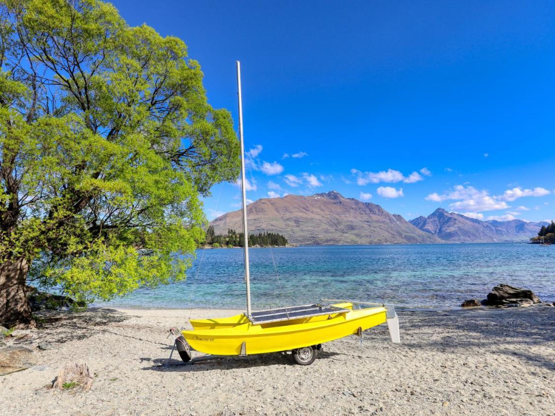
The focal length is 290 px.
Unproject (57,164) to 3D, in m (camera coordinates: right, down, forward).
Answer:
(-8.57, -1.69, 11.39)

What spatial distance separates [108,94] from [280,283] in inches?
1181

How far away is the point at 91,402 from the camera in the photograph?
7170 mm

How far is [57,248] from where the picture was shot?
1255 cm

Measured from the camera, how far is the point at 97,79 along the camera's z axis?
1379cm

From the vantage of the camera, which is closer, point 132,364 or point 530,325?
point 132,364

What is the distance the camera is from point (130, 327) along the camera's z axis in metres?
15.4

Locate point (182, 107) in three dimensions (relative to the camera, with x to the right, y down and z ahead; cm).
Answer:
(-493, -525, 1512)

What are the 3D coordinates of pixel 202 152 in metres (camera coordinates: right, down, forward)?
(-4.04, -3.02, 15.68)

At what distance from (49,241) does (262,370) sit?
10566 mm

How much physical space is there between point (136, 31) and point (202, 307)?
2009cm

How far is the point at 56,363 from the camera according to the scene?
10156mm

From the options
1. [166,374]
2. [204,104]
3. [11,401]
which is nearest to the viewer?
[11,401]

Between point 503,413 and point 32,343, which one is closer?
point 503,413

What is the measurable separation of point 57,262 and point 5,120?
6.24 metres

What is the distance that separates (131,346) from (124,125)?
9.75m

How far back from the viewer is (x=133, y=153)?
12.5 metres

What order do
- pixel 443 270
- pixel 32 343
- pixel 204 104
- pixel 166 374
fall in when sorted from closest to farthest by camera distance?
pixel 166 374
pixel 32 343
pixel 204 104
pixel 443 270

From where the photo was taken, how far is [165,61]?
14.8 m

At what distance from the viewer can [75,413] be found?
6.57 meters

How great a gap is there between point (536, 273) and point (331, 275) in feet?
105

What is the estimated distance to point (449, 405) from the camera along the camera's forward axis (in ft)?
21.2

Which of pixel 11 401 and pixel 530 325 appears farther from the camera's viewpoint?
pixel 530 325
